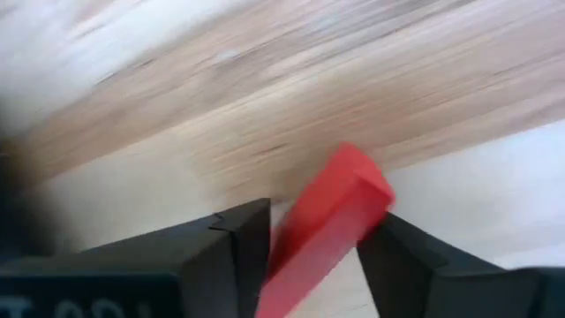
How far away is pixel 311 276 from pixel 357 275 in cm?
4.1

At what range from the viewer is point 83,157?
12.7cm

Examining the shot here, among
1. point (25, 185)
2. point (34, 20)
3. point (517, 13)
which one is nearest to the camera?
point (517, 13)

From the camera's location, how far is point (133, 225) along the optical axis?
5.28 inches

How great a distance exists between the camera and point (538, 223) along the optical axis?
0.102 meters

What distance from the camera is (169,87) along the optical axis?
0.364ft

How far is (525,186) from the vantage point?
3.92 inches

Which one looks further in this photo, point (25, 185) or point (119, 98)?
point (25, 185)

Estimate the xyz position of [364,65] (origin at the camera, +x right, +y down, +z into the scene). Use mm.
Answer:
(27, -33, 97)

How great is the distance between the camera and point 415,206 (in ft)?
0.355

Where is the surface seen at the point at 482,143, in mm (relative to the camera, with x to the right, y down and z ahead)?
(68, -6, 98)

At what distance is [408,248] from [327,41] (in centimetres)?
7.0

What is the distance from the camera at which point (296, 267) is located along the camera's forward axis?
0.284 ft

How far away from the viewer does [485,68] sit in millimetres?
91

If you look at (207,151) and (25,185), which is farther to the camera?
(25,185)

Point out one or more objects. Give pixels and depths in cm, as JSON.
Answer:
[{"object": "red bar", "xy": [327, 222], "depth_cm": 8.0}]

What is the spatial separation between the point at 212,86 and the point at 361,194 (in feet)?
0.225
